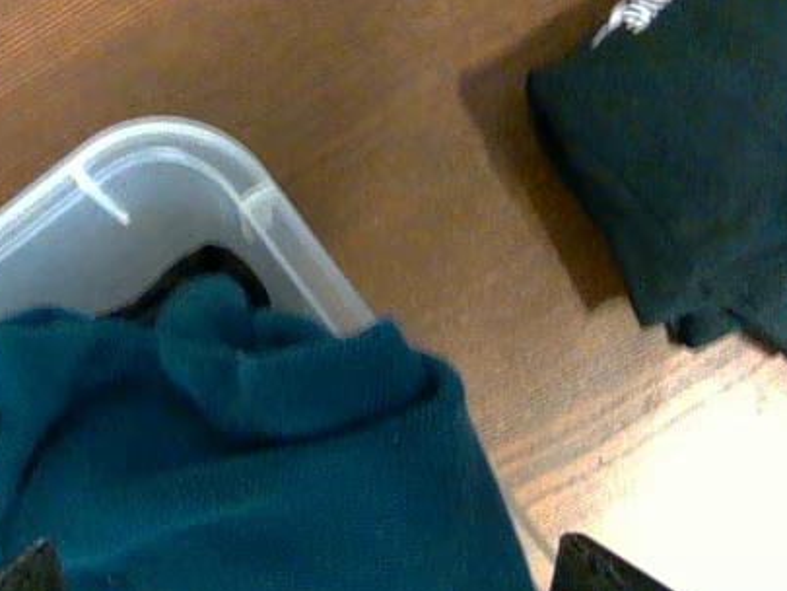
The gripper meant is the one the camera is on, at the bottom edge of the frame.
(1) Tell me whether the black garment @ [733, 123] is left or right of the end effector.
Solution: Right for the black garment @ [733, 123].
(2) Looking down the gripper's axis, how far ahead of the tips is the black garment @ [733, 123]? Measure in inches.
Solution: Approx. 7.2in.
